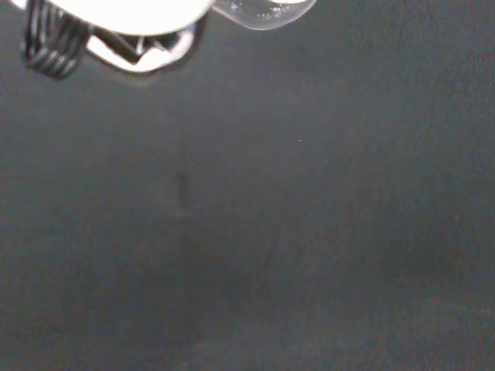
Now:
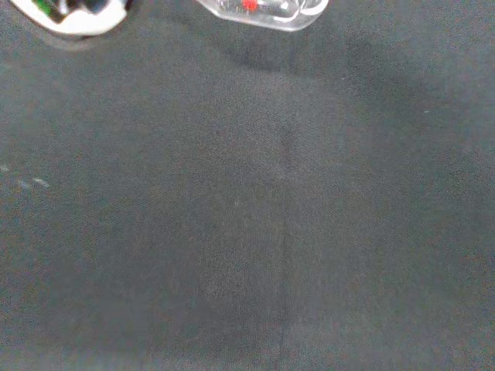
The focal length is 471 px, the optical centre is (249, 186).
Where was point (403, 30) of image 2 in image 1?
[273, 76]
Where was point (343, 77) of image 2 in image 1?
[226, 124]
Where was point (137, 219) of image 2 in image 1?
[59, 273]
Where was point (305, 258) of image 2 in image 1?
[208, 283]
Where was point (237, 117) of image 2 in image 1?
[137, 173]
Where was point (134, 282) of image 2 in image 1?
[63, 327]
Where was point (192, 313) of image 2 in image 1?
[115, 345]
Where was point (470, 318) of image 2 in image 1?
[352, 310]
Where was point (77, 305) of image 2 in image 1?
[17, 354]
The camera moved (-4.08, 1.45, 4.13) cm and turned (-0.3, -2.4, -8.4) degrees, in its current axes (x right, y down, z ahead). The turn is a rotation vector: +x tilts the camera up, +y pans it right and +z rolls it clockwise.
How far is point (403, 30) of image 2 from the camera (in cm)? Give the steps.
Same point in image 1: (273, 76)
Lens distortion: small
Without the rotation = (273, 76) rotated by (0.3, 2.4, 8.4) degrees = (309, 79)
Shift in x = 309 − 403 = -94 px
Pixels from centre = 309 − 249 = 60 px
Depth = (focal length × move right − pixels from centre × move ahead) / shift = (471 × (-4.08) − 60 × 4.13) / (-94) = (-1921.68 − 247.8) / (-94) = -2169.48 / (-94) = 23.1 cm
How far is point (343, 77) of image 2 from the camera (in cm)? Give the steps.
Same point in image 1: (226, 124)
Lens distortion: small
Without the rotation = (226, 124) rotated by (0.3, 2.4, 8.4) degrees = (255, 120)
Shift in x = 255 − 343 = -88 px
Pixels from centre = 255 − 249 = 6 px
Depth = (focal length × move right − pixels from centre × move ahead) / shift = (471 × (-4.08) − 6 × 4.13) / (-88) = (-1921.68 − 24.78) / (-88) = -1946.46 / (-88) = 22.1 cm
